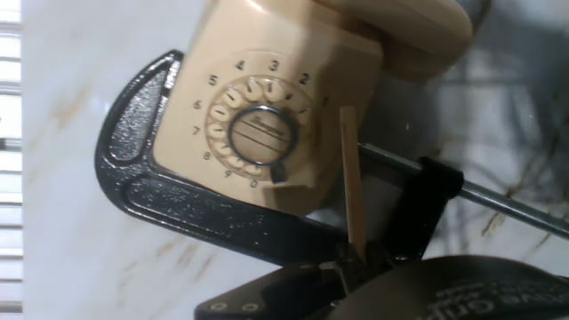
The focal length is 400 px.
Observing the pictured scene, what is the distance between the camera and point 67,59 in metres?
0.321

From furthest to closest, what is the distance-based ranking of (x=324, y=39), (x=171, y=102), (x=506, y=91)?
(x=506, y=91) → (x=171, y=102) → (x=324, y=39)

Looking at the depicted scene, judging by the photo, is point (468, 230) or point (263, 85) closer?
point (263, 85)

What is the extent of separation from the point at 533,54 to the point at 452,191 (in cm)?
15.3

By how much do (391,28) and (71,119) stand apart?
25.7 cm

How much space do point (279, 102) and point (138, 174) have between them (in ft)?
0.472

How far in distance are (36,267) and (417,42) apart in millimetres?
346

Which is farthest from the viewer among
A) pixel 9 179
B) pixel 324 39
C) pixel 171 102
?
pixel 9 179

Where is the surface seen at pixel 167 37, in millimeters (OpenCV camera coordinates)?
(-100, -101, 329)

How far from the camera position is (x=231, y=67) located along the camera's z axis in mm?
252

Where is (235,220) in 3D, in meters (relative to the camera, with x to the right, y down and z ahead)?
(-0.047, 0.050, 0.346)

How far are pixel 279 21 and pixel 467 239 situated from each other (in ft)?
0.918

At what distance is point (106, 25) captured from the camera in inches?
12.68

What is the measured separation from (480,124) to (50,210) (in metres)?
0.386

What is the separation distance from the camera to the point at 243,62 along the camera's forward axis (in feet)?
0.821

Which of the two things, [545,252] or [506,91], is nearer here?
[506,91]

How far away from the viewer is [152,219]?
1.104 feet

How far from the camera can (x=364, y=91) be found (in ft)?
0.858

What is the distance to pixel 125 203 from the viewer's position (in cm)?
33.1

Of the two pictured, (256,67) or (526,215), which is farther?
(526,215)

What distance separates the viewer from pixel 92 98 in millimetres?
328

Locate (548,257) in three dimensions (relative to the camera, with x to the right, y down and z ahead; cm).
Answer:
(25.9, 9.6, 40.4)

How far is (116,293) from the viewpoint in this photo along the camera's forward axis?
34.9 cm
